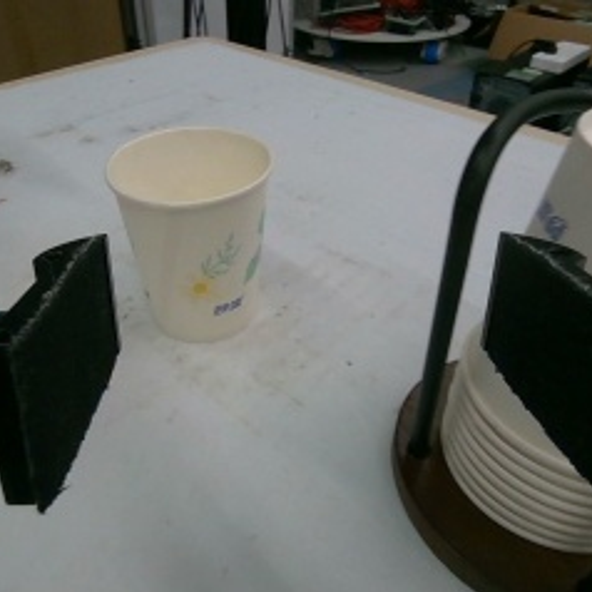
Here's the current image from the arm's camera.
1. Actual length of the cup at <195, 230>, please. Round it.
0.10 metres.
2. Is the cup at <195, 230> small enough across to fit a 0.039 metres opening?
No.
